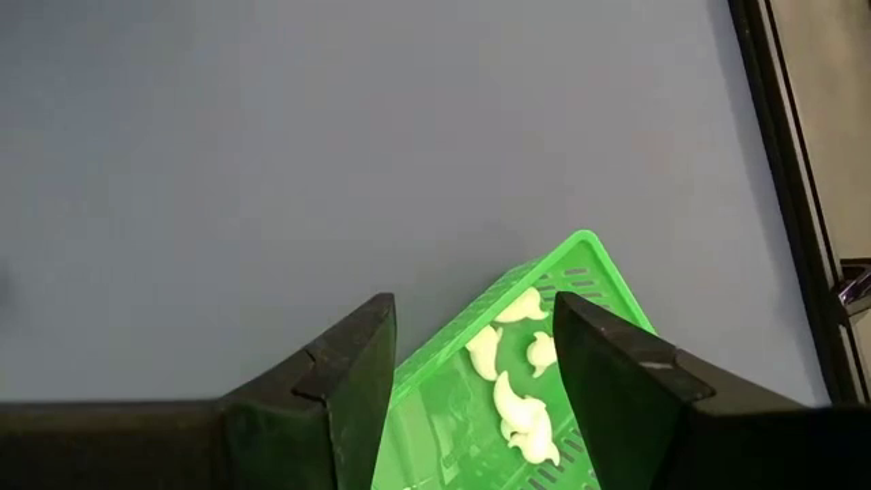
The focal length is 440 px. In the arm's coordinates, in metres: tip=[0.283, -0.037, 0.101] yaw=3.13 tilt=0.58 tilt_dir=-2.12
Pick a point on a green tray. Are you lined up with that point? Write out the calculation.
Green tray: at (445, 451)
Where the gripper would land: (380, 310)
Offset right in the picture ≈ 0.034 m
Offset up in the picture ≈ -0.069 m
Picture right, in the arm's axes = (cos(yaw), sin(yaw)) = (cos(3.13), sin(3.13)) = (-1.000, 0.012)
Picture up, in the arm's axes = (-sin(yaw), cos(yaw)) = (-0.012, -1.000)
Move = offset right * picture right + offset up * picture up = 0.034 * (-1.000, 0.012) + (-0.069) * (-0.012, -1.000) = (-0.033, 0.069) m
New position = tip + move = (0.283, -0.037) + (-0.033, 0.069) = (0.250, 0.032) m
Distance to move = sqrt((-0.033)^2 + 0.069^2) = 0.076 m
Lined up (within 0.02 m)? 0.076 >= 0.02, so no
